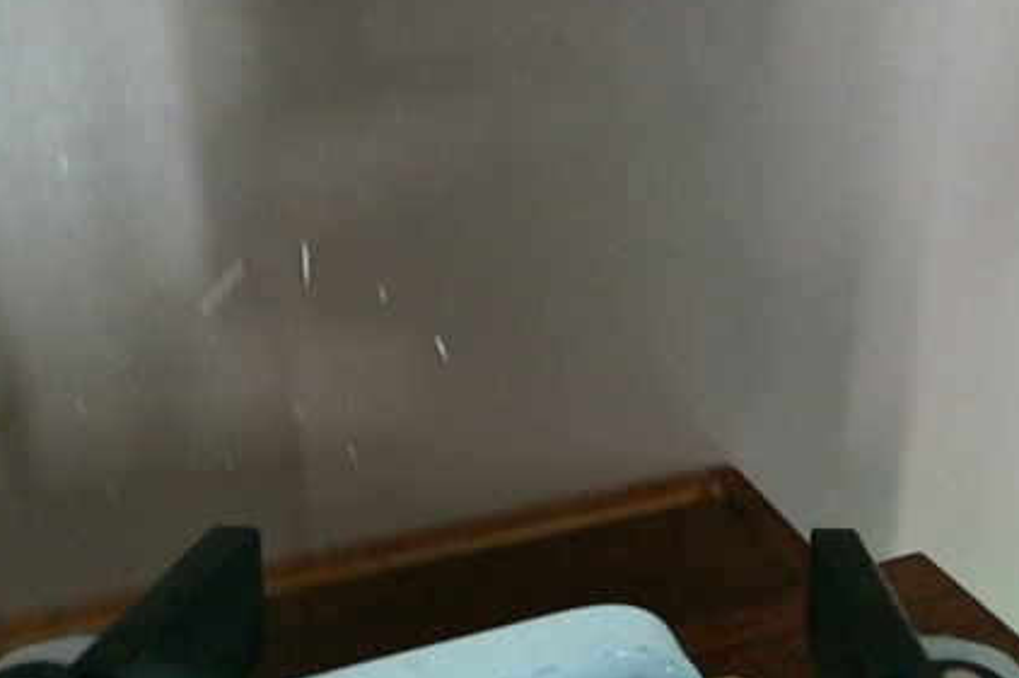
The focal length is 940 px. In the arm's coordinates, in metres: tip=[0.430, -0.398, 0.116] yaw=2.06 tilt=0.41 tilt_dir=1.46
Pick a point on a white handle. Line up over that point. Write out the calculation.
White handle: at (544, 671)
Going straight down, the gripper lands at: (537, 564)
Error right in the image: about -0.007 m
Error up in the image: about 0.002 m
Image right, in the arm's axes = (cos(yaw), sin(yaw)) = (cos(2.06), sin(2.06)) = (-0.470, 0.883)
Image up, in the arm's axes = (-sin(yaw), cos(yaw)) = (-0.883, -0.470)
Move = error right * image right + error up * image up = -0.007 * (-0.470, 0.883) + 0.002 * (-0.883, -0.470) = (0.002, -0.007) m
New position = tip + move = (0.430, -0.398) + (0.002, -0.007) = (0.432, -0.405) m
Length of the move = sqrt(0.002^2 + (-0.007)^2) = 0.007 m
Lined up to begin with (within 0.02 m)? 0.007 < 0.02, so yes
